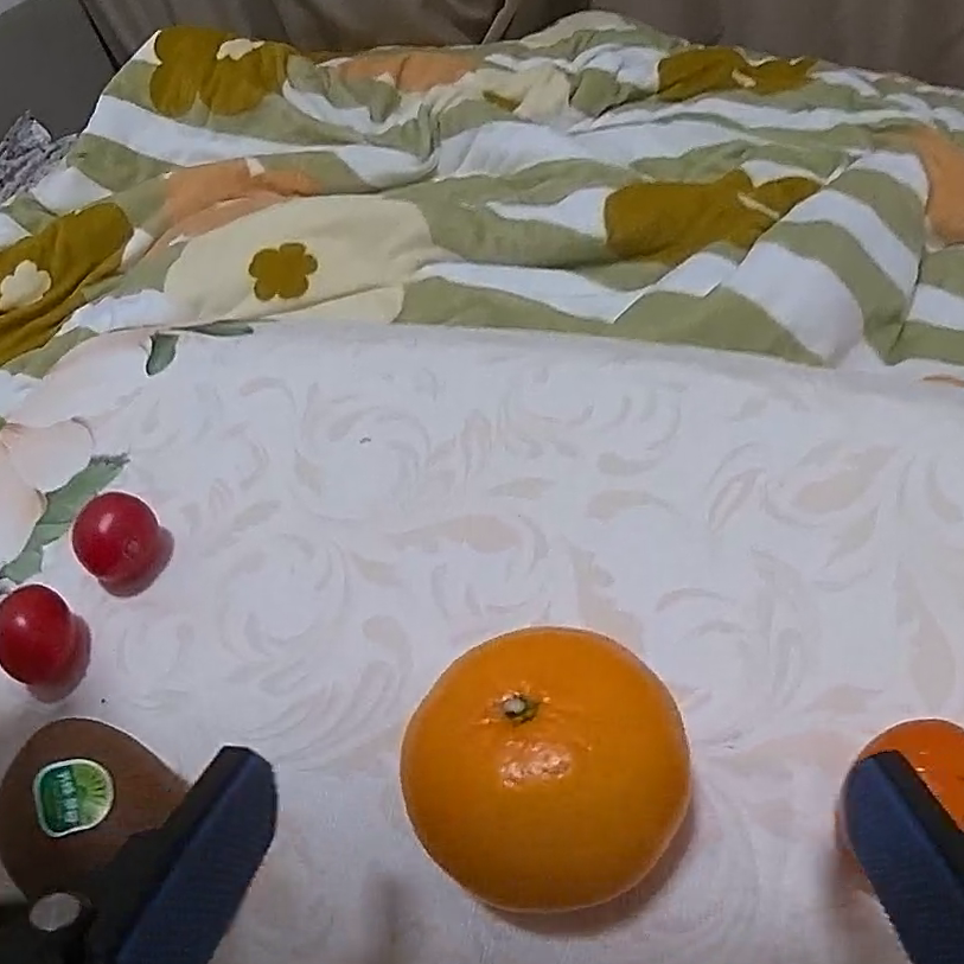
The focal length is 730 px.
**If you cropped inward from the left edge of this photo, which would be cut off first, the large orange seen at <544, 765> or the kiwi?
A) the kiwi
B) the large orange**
A

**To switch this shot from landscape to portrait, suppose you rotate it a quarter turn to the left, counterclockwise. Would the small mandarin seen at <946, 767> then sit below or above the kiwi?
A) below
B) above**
B

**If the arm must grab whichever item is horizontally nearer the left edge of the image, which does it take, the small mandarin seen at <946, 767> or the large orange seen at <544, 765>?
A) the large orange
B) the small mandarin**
A

